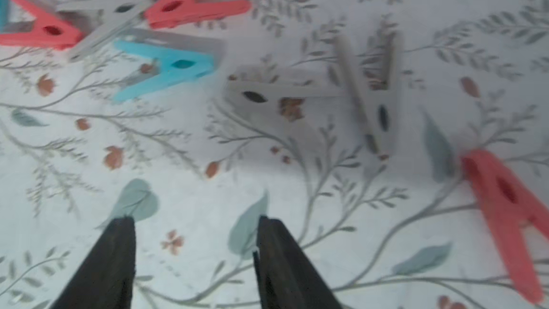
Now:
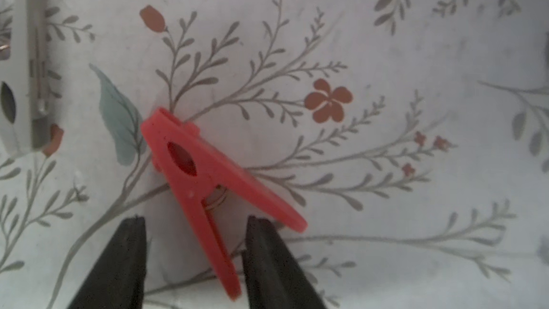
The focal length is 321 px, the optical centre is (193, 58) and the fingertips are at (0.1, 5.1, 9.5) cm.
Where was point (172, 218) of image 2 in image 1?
[471, 231]
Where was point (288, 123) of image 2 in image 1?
out of view
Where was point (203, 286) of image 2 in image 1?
[492, 288]
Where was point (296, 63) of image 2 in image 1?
out of view
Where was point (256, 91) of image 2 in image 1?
[547, 157]
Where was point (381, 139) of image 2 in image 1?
out of view
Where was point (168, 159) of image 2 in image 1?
[495, 187]
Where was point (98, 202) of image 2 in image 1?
[414, 202]
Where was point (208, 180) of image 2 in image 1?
[525, 212]
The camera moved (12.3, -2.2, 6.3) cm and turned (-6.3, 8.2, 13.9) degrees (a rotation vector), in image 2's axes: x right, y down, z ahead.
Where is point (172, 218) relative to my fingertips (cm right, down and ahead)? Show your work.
Same point in image 1: (471, 231)
Lens distortion: small
Corrected for the turn = (471, 231) rotated by (6.3, -8.2, -13.9) degrees = (415, 117)
Shift in x = 415 - 172 = 243 px
Pixels from centre = 415 - 193 = 222 px
Depth = (focal length * move right - pixels from centre * move ahead) / shift = (321 * 12.3 - 222 * 6.3) / 243 = (3948.3 - 1398.6) / 243 = 2549.7 / 243 = 10.5 cm
Right of the camera: about -0.7 cm
Down from the camera: about 4.9 cm
Offset = (right, down, depth) - fingertips = (-0.7, 4.9, 10.5) - (0.1, 5.1, 9.5) = (-0.8, -0.2, 1.0) cm
Between the fingers? maybe
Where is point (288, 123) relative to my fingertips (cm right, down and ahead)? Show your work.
Same point in image 1: out of view, so can't triangulate
Estimated depth: about 10.7 cm
Right of the camera: about 3.1 cm
Down from the camera: about 2.0 cm
Offset = (right, down, depth) - fingertips = (3.1, 2.0, 10.7) - (0.1, 5.1, 9.5) = (3.0, -3.1, 1.2) cm
Between the fingers? no
